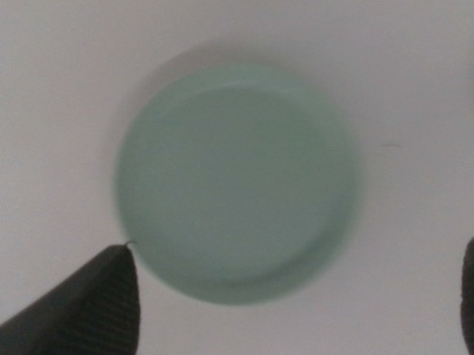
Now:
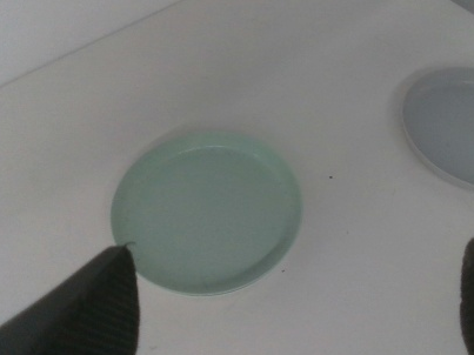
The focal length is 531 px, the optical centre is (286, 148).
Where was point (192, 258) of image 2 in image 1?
[214, 239]
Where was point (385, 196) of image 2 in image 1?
[449, 178]
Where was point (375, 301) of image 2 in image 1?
[425, 314]
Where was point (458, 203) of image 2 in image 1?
out of view
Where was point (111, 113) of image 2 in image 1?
[107, 6]
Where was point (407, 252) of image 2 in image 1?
hidden
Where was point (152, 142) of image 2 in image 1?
[164, 61]
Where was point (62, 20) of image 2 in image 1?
out of view
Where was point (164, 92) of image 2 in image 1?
out of view
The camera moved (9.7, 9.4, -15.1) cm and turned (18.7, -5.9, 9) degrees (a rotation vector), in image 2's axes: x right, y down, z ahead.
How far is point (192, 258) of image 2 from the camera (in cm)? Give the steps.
Match in image 1: (214, 239)
Lens distortion: small
Without the rotation = (214, 239) rotated by (-18.7, 5.9, -9) degrees = (296, 441)
Parallax in y = 441 - 258 = 183 px
Pixels from centre = 441 - 148 = 293 px
Depth = (focal length * move down - pixels from centre * move ahead) / parallax = (531 * 9.4 - 293 * (-15.1)) / 183 = (4991.4 - (-4424.3)) / 183 = 9415.7 / 183 = 51.5 cm
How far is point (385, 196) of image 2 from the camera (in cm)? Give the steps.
Match in image 1: (449, 178)
Lens distortion: small
Without the rotation = (449, 178) rotated by (-18.7, 5.9, -9) degrees = (543, 332)
Parallax in x = 543 - 385 = 158 px
Pixels from centre = 543 - 286 = 257 px
Depth = (focal length * move right - pixels from centre * move ahead) / parallax = (531 * 9.7 - 257 * (-15.1)) / 158 = (5150.7 - (-3880.7)) / 158 = 9031.4 / 158 = 57.2 cm
